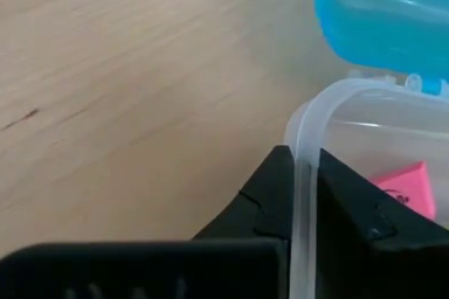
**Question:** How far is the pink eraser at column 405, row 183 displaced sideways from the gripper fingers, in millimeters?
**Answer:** 36 millimeters right

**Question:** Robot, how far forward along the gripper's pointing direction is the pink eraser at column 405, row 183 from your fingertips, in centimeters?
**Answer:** Roughly 0.9 centimeters

